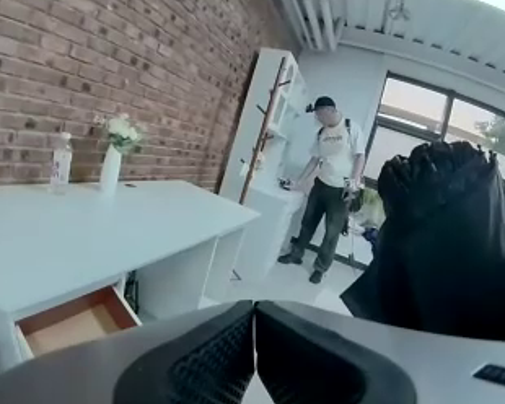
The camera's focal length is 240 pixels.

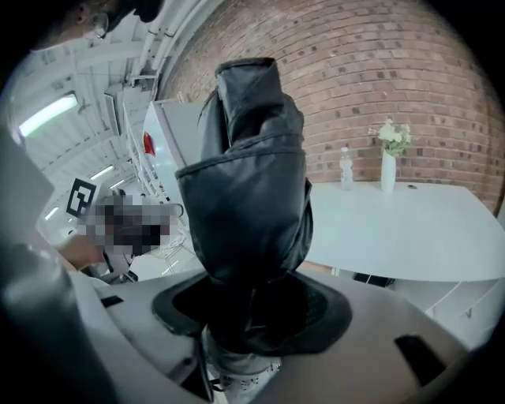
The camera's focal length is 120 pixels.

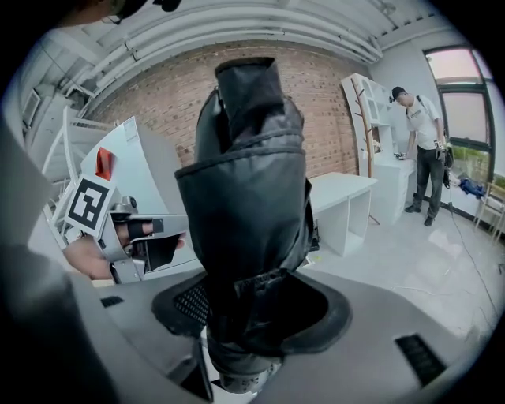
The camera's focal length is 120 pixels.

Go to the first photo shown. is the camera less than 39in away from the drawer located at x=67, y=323 Yes.
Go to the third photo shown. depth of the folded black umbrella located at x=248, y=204 2.4in.
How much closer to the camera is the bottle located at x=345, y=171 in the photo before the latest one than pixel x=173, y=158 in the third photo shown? 11.9in.
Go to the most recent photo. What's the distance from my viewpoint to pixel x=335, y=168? 50.4in.
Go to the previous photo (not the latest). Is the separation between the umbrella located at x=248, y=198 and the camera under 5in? Yes.
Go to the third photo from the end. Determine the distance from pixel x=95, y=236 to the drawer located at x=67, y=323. 9.8in.
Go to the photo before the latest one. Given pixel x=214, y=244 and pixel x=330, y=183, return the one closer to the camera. Pixel x=214, y=244.
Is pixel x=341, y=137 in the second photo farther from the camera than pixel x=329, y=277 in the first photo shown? No.
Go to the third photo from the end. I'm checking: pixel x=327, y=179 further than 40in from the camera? Yes.
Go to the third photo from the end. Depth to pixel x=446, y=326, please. 5.4in.
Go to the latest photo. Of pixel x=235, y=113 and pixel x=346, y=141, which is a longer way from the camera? Pixel x=346, y=141.
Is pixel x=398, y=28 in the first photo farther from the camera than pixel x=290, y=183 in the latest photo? Yes.
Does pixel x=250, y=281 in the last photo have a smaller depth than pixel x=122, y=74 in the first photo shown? Yes.
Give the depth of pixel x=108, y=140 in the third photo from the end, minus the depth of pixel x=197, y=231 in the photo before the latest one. 36.3in.
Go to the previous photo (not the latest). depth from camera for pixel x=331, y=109 18.3in.
